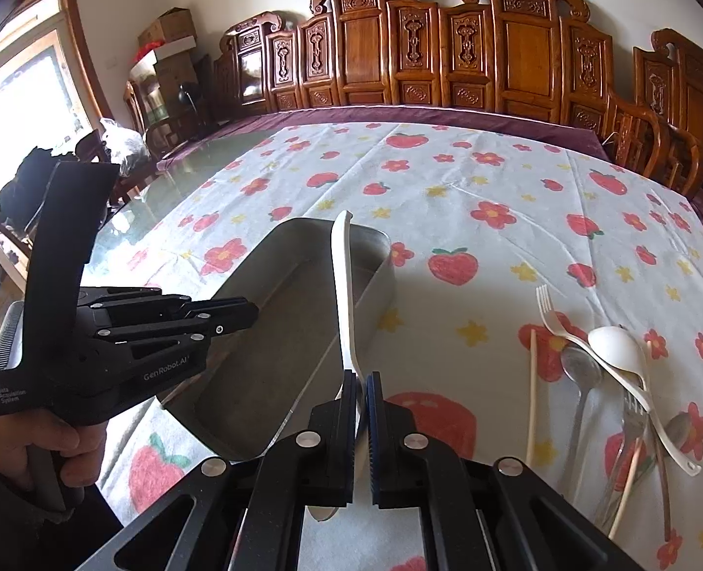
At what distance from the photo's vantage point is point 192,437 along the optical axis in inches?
8.09

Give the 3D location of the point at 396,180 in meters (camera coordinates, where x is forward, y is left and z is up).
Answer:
(0.413, -0.063, 0.152)

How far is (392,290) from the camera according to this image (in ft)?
0.855

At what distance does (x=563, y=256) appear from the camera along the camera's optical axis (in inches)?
10.41

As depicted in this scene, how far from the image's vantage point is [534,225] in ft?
0.998

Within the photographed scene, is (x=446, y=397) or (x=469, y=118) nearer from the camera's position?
(x=446, y=397)

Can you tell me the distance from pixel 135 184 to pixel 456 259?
187.1cm

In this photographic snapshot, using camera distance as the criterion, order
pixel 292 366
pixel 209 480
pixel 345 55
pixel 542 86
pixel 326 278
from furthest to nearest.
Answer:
pixel 345 55
pixel 542 86
pixel 326 278
pixel 292 366
pixel 209 480

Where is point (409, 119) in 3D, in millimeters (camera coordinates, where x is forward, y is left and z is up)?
(931, -195, 582)

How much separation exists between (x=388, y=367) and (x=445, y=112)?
3.489 ft

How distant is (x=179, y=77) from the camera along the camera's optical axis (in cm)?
133.7

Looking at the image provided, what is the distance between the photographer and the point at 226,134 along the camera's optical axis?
4.309ft

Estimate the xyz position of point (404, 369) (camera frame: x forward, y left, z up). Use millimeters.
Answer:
(220, -40, -63)

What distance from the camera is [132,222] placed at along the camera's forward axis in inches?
22.07

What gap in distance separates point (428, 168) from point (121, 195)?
63.32 inches

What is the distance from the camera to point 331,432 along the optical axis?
8.4 cm

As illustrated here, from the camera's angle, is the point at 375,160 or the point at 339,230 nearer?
the point at 339,230

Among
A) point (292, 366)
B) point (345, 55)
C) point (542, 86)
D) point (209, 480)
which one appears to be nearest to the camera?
point (209, 480)

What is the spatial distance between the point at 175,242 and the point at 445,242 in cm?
40.1

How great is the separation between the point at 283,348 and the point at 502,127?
38.36 inches

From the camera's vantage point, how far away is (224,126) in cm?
149.7

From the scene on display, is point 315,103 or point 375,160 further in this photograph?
point 315,103

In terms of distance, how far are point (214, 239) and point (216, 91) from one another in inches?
70.51
